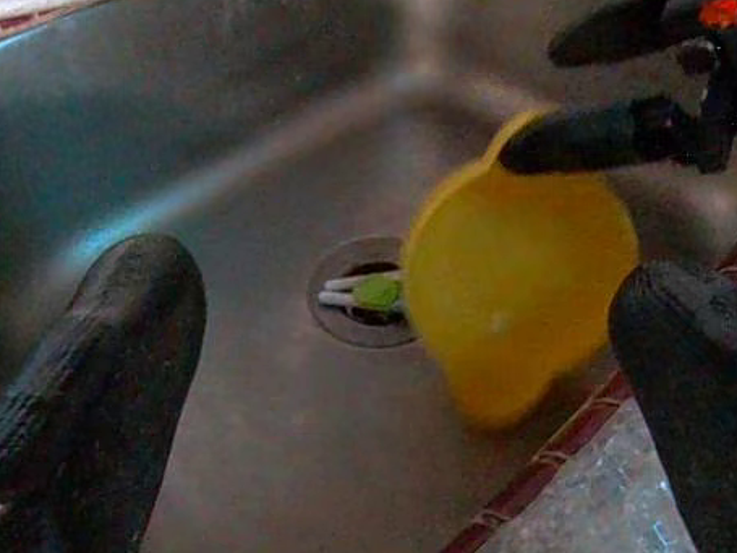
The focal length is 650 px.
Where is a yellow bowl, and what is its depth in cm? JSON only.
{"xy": [514, 261], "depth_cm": 29.9}
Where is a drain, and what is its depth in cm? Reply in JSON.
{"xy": [366, 255], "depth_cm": 40.8}
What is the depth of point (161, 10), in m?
0.363
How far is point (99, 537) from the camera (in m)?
0.067
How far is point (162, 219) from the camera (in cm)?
41.7
